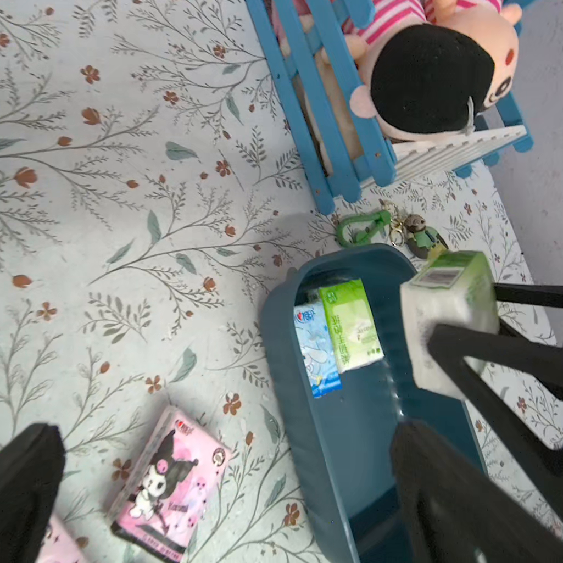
(1) right shift needed to reach the dark teal storage box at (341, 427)? Reply YES or NO.
Solution: YES
(2) right shift needed to reach the pink pack at (176, 475)? Reply YES or NO.
Solution: NO
(3) right shift needed to reach the green-and-white tissue pack at (447, 296)? Reply YES or NO.
Solution: YES
(4) Distance the end effector must still advance to draw level with the dark teal storage box (centimeters)?
Solution: ~16.7 cm
(5) To aim straight at the pink pack at (176, 475), how far up or down in the end effector's frame should the gripper travel (centimeters)?
Solution: 16.0 cm down
(6) Is the pink pack at (176, 475) still farther away than 20 cm along the line the tool tip is pointing? Reply YES or NO.
Solution: NO
(7) Robot self-check: advance 20 cm in gripper direction; still short of the green-and-white tissue pack at (447, 296)? Reply YES or NO.
Solution: NO
